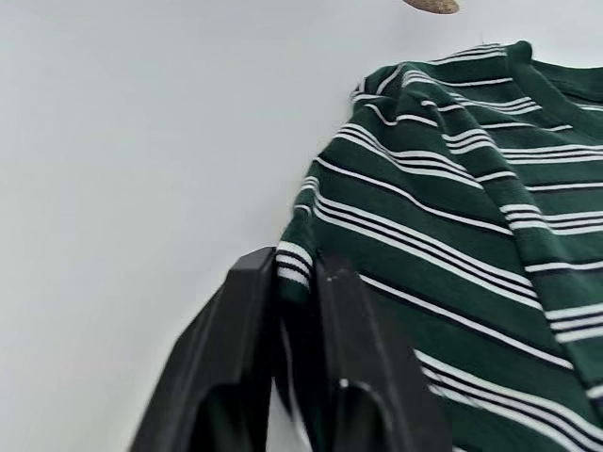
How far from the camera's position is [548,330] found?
9.9 cm

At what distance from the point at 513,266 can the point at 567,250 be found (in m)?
0.030

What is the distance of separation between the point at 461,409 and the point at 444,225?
0.064m

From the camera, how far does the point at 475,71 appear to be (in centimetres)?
18.0

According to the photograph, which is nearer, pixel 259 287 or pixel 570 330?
pixel 259 287

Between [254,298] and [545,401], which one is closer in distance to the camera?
[254,298]

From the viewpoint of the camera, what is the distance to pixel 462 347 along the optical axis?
0.309 feet

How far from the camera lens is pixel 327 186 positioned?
11.6 centimetres

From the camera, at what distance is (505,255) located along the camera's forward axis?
114 millimetres

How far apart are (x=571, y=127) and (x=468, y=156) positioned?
0.093m

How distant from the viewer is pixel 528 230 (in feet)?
0.376

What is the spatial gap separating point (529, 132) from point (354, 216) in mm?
131

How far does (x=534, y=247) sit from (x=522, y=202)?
0.81 inches

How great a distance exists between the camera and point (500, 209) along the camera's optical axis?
120 millimetres

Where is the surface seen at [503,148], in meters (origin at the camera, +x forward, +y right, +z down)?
(0.151, 0.106, -0.050)

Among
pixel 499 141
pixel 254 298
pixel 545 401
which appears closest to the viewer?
pixel 254 298

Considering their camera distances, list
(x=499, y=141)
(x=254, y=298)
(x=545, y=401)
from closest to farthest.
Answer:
1. (x=254, y=298)
2. (x=545, y=401)
3. (x=499, y=141)

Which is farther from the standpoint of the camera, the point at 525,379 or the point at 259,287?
the point at 525,379

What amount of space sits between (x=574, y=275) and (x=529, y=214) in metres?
0.028

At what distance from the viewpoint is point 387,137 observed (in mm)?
132

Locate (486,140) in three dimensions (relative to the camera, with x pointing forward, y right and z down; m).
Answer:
(0.135, 0.087, -0.048)

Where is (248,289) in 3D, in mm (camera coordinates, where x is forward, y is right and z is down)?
(63, -12, 10)

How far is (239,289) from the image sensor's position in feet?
0.210
